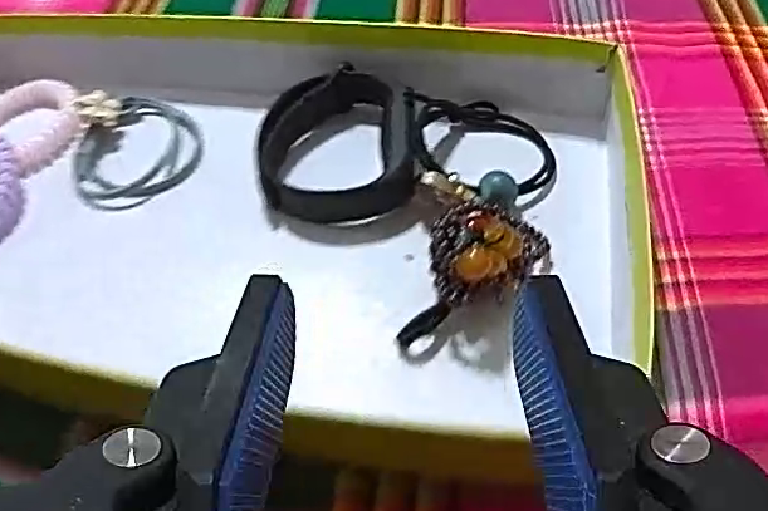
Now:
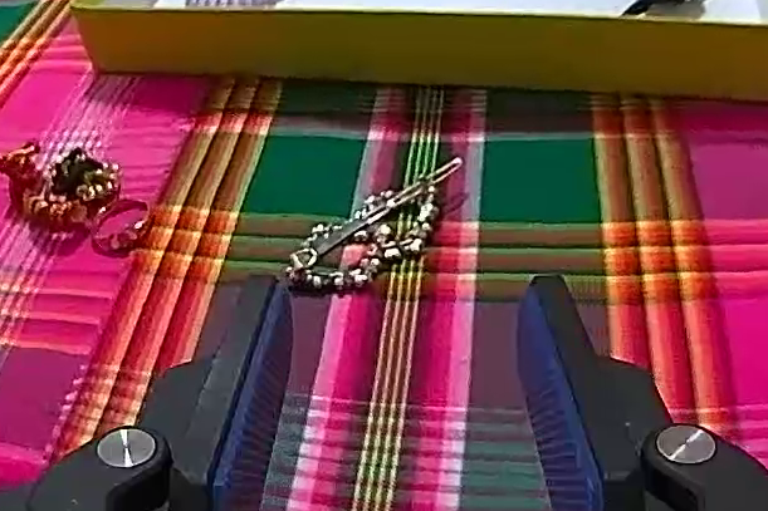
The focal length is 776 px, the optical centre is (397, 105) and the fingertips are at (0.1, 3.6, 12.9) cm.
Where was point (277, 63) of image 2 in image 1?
out of view
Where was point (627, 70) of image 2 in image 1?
[384, 455]
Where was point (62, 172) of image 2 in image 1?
out of view
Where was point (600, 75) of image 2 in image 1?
[349, 453]
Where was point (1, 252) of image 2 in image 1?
out of view
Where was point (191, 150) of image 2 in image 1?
out of view
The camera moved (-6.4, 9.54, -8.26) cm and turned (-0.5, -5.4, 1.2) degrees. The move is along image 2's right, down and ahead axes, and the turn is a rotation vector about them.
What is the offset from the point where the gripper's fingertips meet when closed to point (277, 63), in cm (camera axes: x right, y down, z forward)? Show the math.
In image 1: out of view, so can't triangulate
Depth by eye ≈ 28.9 cm
Right of the camera = (x − centre x) × depth / focal length = (277 − 397) × 28.9 / 776 = -4.5 cm
Down from the camera = (y − centre y) × depth / focal length = (63 − 105) × 28.9 / 776 = -1.6 cm
From the fingertips = (right, down, depth) − fingertips = (-4.5, -1.6, 28.9) − (0.1, 3.6, 12.9) = (-4.6, -5.2, 16.0) cm
Between the fingers? no
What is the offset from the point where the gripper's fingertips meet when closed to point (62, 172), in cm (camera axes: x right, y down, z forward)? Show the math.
In image 1: out of view, so can't triangulate
Depth by eye ≈ 25.3 cm
Right of the camera ≈ -11.8 cm
Down from the camera ≈ 2.3 cm
From the fingertips = (right, down, depth) − fingertips = (-11.8, 2.3, 25.3) − (0.1, 3.6, 12.9) = (-11.9, -1.3, 12.4) cm
Between the fingers? no
